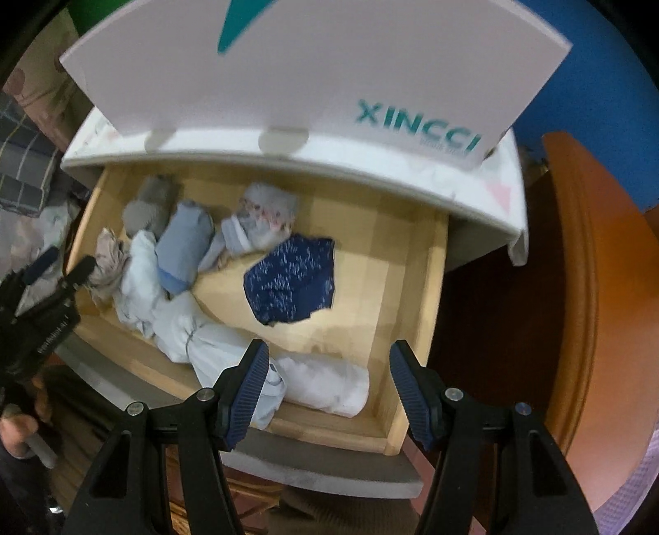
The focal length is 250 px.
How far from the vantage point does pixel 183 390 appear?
17.9 centimetres

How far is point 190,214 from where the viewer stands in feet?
0.761

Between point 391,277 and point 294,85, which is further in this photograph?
point 391,277

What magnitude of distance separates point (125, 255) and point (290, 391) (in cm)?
23.1

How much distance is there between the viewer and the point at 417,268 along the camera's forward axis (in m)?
0.233

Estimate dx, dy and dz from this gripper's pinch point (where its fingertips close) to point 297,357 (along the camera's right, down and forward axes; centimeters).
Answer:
(-2.8, 2.9, 7.4)

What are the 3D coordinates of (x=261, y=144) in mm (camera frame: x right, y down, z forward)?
(-43, -85, 141)

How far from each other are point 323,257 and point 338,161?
116 mm

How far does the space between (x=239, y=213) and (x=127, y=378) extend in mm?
201

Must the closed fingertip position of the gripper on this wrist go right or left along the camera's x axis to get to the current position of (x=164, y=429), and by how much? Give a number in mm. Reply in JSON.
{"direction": "left", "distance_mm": 55}

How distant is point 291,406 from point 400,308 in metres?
0.148

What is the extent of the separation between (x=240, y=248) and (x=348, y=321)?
13.4 centimetres

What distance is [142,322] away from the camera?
232 millimetres

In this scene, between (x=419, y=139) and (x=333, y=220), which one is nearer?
(x=419, y=139)

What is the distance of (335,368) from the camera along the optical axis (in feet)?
0.679

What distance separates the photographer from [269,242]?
248 mm

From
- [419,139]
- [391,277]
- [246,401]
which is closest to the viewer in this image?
[246,401]

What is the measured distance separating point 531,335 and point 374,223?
21.5 centimetres

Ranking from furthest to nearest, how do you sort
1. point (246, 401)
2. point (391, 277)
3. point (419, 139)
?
point (391, 277), point (419, 139), point (246, 401)

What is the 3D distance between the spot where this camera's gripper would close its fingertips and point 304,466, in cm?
9.6

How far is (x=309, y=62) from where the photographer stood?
89 millimetres

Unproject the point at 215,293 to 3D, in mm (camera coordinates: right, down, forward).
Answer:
(-129, 16, 267)

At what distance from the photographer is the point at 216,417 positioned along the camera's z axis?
67mm

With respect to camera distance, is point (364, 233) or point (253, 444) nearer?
point (253, 444)

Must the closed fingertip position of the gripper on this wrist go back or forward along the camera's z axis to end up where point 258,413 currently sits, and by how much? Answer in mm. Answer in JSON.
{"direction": "forward", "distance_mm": 43}

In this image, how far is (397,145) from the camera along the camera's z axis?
0.138 m

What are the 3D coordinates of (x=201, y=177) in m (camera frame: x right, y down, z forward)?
(-0.173, -0.137, 0.291)
